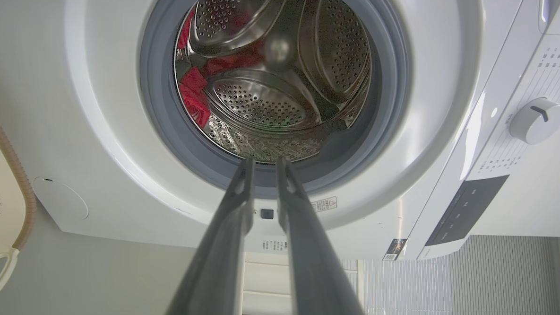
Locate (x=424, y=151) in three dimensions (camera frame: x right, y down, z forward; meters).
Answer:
(0.200, -0.009, 0.334)

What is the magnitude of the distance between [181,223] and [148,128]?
18.5 centimetres

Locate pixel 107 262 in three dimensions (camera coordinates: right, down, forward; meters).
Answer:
(-0.503, 0.307, 0.662)

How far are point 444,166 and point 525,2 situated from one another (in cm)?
20.2

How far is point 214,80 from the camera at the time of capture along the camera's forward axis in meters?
0.67

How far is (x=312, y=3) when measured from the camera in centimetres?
54.5

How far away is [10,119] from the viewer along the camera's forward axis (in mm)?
326

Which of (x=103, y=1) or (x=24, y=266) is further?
(x=24, y=266)

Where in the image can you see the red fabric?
(194, 96)

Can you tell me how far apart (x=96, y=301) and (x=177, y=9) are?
2.560 ft

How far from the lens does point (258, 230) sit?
436 millimetres

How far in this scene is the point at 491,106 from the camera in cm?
28.5

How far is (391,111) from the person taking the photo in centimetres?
30.8

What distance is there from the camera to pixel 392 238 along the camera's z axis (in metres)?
0.42

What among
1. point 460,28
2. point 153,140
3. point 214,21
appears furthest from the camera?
point 214,21

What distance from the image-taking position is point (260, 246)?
450 mm

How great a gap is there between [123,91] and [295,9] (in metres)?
0.44

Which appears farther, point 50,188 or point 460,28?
point 50,188
